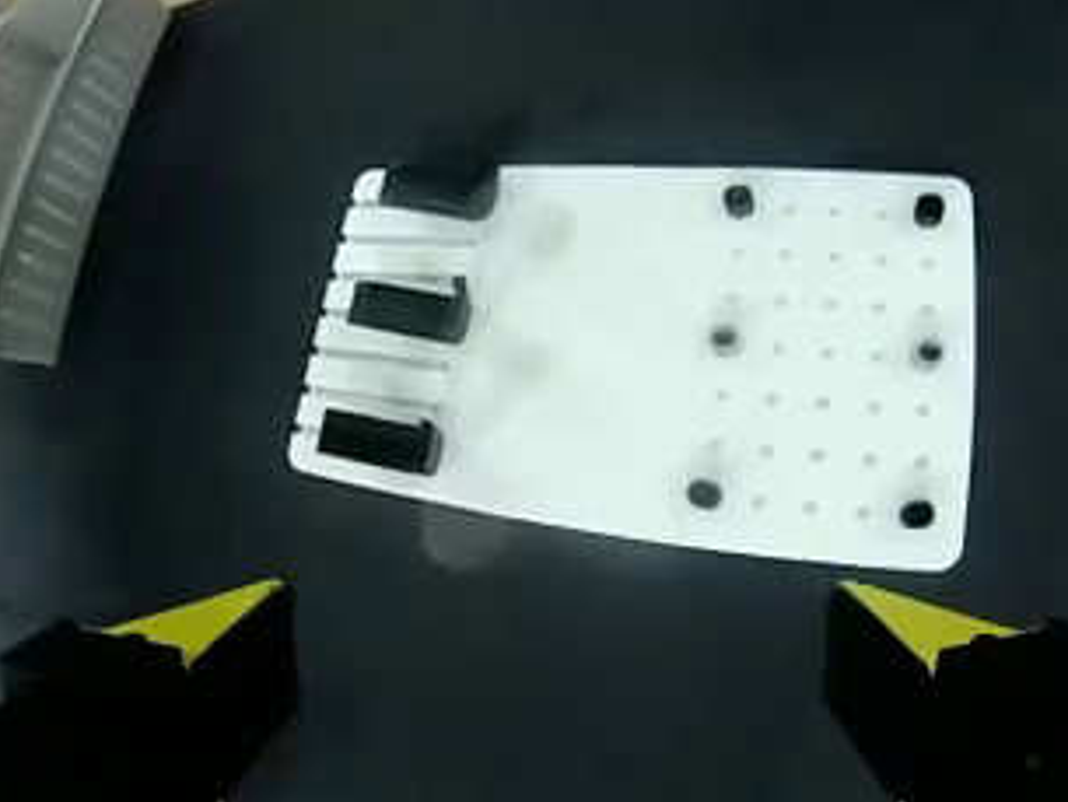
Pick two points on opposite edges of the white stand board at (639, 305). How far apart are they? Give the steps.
Actual span ≈ 15.6 cm
Endpoints: (624, 536), (648, 169)
Apparent span = sqrt((648 - 624)^2 + (536 - 169)^2) = 368 px
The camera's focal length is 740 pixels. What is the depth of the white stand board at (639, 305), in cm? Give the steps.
Distance from the camera = focal length * actual span / apparent span = 740 * 15.6 / 368 = 31.4 cm
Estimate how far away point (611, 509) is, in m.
0.284
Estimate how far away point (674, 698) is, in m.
0.261
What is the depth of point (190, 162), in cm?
43.4
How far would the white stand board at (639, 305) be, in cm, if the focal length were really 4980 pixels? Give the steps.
Distance from the camera = focal length * actual span / apparent span = 4980 * 15.6 / 368 = 211.1 cm
